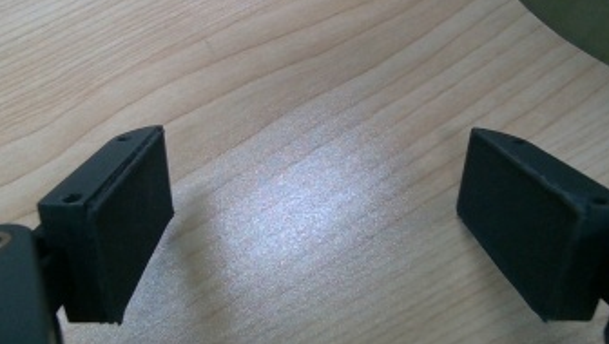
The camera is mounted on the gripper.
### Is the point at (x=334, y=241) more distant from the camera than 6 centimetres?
Yes.

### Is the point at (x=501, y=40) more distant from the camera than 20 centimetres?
No.

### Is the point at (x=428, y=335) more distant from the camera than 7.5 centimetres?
Yes.

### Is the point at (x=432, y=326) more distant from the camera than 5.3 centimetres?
Yes.

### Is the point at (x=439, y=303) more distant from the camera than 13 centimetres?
No.

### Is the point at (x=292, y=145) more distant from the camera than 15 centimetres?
No.

